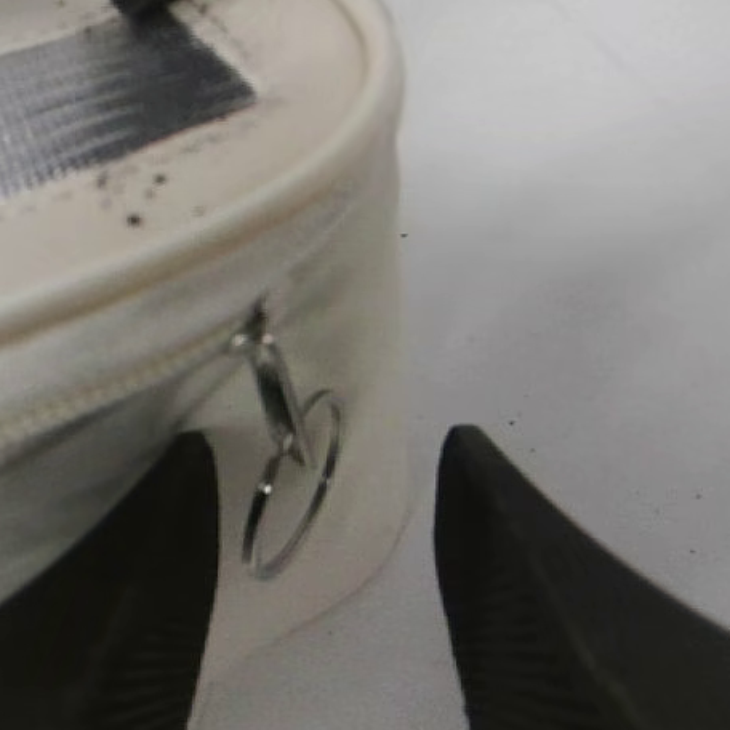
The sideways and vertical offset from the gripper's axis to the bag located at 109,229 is 0.02 m to the left and 0.05 m up.
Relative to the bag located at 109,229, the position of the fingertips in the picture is lower.
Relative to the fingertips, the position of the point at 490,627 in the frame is lower.
